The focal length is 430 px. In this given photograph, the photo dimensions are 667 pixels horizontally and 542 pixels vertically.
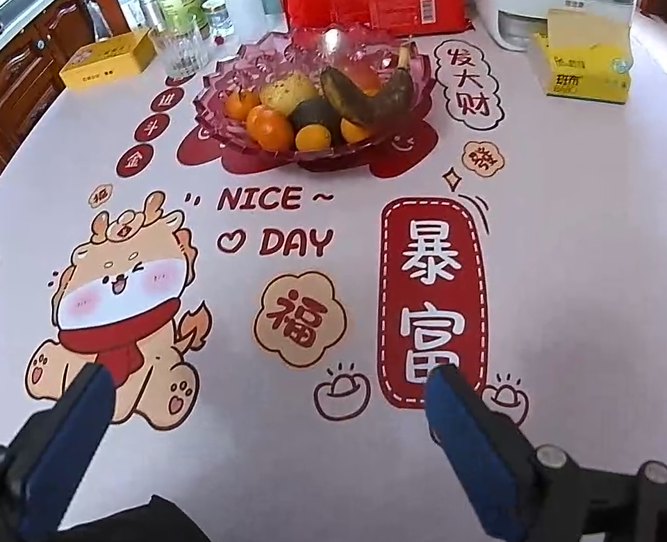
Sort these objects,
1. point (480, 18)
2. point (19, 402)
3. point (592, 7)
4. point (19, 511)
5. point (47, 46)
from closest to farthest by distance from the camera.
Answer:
point (19, 511) → point (19, 402) → point (592, 7) → point (480, 18) → point (47, 46)

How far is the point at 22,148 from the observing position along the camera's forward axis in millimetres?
584

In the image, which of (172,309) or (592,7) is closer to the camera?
(172,309)

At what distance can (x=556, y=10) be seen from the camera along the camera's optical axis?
0.447 m

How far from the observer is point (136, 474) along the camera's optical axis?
0.985 feet

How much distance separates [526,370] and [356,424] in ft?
0.480

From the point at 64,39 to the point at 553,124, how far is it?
6.172 feet

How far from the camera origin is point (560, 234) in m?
0.382

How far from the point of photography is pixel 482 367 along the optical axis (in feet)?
1.071

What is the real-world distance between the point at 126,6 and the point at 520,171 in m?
0.759

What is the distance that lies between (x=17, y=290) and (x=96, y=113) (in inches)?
13.49

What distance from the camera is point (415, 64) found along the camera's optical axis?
449mm

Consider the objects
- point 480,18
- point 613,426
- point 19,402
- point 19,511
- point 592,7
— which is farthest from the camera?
point 480,18

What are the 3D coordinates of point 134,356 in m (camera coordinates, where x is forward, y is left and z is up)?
(0.359, 0.183, -0.082)

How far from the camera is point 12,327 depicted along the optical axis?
38.7 centimetres

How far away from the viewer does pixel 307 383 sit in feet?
1.100

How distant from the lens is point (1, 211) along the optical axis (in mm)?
498

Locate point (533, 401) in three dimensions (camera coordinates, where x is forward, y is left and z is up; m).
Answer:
(0.305, -0.164, -0.105)

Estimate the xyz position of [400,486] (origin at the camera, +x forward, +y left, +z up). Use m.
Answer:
(0.285, -0.054, -0.159)

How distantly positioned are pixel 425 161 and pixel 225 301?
0.258 meters

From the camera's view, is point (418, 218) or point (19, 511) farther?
point (418, 218)

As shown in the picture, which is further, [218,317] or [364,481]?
[218,317]

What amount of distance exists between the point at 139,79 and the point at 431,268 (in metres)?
0.593
